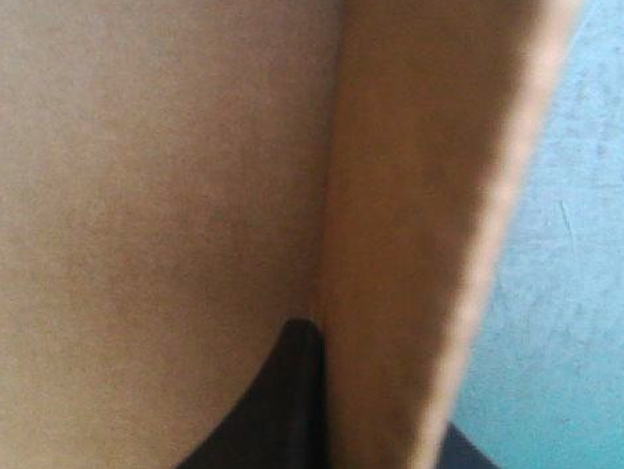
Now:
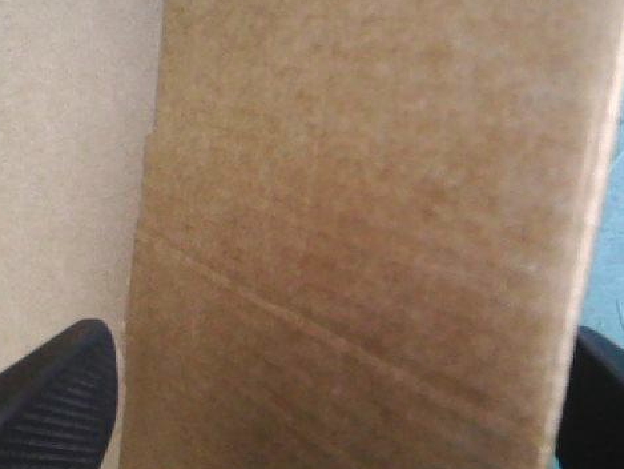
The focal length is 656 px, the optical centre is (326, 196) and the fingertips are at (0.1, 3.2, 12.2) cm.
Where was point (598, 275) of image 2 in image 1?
[542, 177]
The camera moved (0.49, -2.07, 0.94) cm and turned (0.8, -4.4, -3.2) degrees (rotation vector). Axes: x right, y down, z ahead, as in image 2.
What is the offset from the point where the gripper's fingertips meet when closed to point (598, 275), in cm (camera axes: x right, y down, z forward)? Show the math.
In image 1: (542, 177)
Lens distortion: small
Corrected for the turn = (542, 177) rotated by (-0.8, 4.4, 3.2) degrees = (600, 200)
Shift in y = 200 - 275 = -75 px
Pixels from centre = 200 - 196 = 4 px
Depth = (focal length × move down - pixels from centre × move ahead) / shift = (656 × (-2.07) - 4 × 0.94) / (-75) = (-1357.92 - 3.76) / (-75) = -1361.68 / (-75) = 18.2 cm
Right of the camera = (x - centre x) × depth / focal length = (598 - 326) × 18.2 / 656 = 7.5 cm
Down from the camera = (y - centre y) × depth / focal length = (275 - 196) × 18.2 / 656 = 2.2 cm
Offset = (right, down, depth) - fingertips = (7.5, 2.2, 18.2) - (0.1, 3.2, 12.2) = (7.4, -1.0, 6.0) cm
Between the fingers? no
